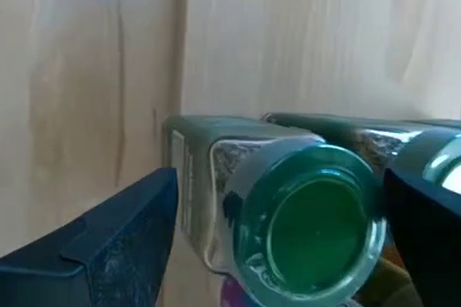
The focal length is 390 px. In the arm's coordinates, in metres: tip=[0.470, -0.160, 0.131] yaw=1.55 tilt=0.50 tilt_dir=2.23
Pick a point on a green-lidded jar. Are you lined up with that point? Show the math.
Green-lidded jar: pixel (305, 218)
Spot straight below the gripper: (283, 183)
Error right in the image ≈ -0.002 m
Error up in the image ≈ -0.005 m
Image right, in the arm's axes = (cos(yaw), sin(yaw)) = (cos(1.55), sin(1.55)) = (0.021, 1.000)
Image up, in the arm's axes = (-sin(yaw), cos(yaw)) = (-1.000, 0.021)
Move = error right × image right + error up × image up = -0.002 × (0.021, 1.000) + (-0.005) × (-1.000, 0.021) = (0.005, -0.002) m
New position = tip + move = (0.470, -0.160) + (0.005, -0.002) = (0.475, -0.162) m
Distance to move = √(0.005² + (-0.002)²) = 0.005 m
Lined up (within 0.02 m)? 0.005 < 0.02, so yes
